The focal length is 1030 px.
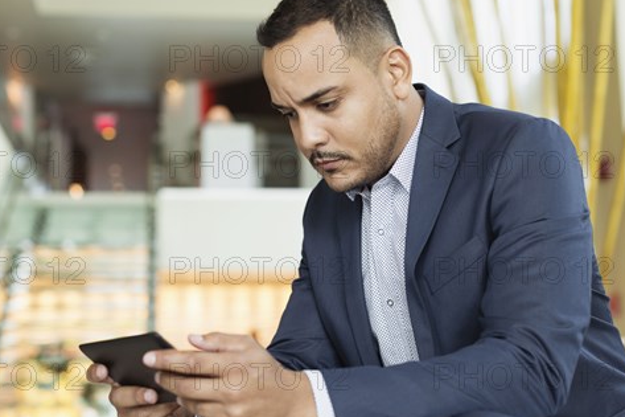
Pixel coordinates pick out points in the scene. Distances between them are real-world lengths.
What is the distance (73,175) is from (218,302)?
287 inches

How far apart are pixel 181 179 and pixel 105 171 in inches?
302

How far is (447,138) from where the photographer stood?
1.69m

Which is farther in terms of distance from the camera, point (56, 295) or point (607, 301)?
point (56, 295)

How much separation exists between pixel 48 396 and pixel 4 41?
6258mm

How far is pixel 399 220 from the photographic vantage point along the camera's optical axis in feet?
5.59

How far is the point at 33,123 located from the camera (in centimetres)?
1521

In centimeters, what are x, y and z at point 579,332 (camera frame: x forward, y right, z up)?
(142, 37, -17)

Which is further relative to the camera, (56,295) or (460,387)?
(56,295)

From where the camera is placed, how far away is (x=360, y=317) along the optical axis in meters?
1.69

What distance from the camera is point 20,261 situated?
8.75 m

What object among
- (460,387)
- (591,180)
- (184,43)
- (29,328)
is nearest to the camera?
(460,387)

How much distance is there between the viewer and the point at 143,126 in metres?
18.4

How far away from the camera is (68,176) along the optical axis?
14.4 m

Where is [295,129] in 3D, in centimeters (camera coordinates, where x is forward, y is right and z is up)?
(161, -3, 12)

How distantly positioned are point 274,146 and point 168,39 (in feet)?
8.36

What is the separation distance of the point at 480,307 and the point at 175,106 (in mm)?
14570

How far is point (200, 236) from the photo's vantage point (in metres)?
10.4

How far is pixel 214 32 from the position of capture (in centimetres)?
1264

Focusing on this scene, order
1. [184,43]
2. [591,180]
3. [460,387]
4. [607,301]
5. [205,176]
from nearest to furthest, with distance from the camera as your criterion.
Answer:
[460,387], [607,301], [591,180], [205,176], [184,43]

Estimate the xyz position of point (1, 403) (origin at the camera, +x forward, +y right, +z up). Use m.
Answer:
(7.27, -2.19, -1.37)

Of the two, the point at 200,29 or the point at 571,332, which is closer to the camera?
the point at 571,332

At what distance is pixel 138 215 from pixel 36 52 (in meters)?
4.30
